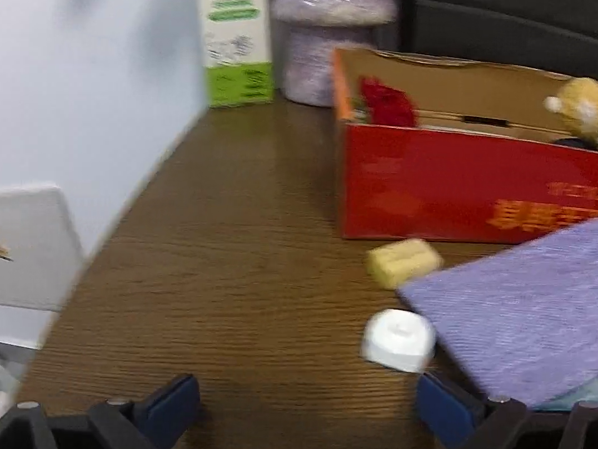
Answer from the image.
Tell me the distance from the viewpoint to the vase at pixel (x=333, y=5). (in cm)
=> 33.9cm.
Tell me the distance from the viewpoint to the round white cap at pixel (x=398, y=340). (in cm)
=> 17.0cm.
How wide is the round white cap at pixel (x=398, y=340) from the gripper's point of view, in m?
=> 0.031m.
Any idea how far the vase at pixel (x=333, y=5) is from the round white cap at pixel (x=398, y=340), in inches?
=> 13.2in.
